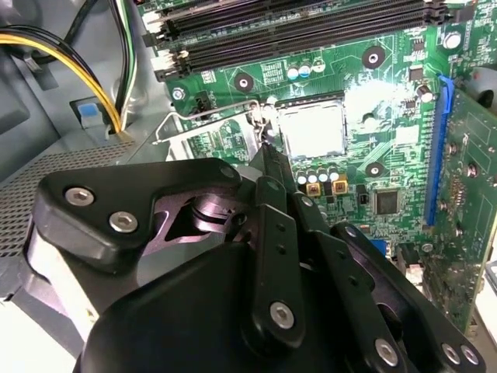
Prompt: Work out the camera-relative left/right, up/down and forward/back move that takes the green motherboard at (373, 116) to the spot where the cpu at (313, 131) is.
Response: Left: 0.036 m, down: 0.008 m and forward: 0.007 m.

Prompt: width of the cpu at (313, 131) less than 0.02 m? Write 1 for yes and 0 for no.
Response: 0

